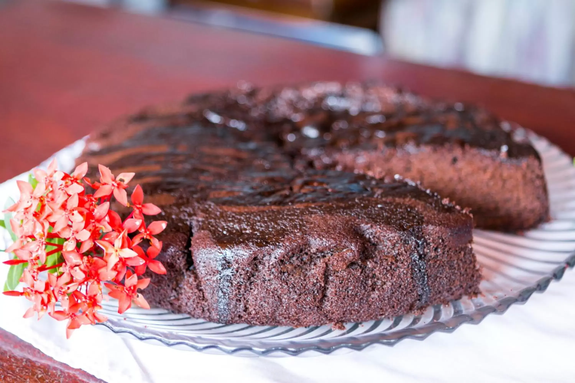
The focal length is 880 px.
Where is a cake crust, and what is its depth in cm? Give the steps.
Pixel: (320, 200)
Edges: (82, 158), (544, 200)
Size in pixels = sqrt((544 - 82)^2 + (200 - 158)^2) = 464 px
Physical size: about 23.0 cm
Depth = focal length * physical size / size in pixels = 880 * 23.0 / 464 = 43.6 cm
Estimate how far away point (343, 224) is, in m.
0.405
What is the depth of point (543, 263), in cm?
44.2
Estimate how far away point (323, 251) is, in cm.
40.1
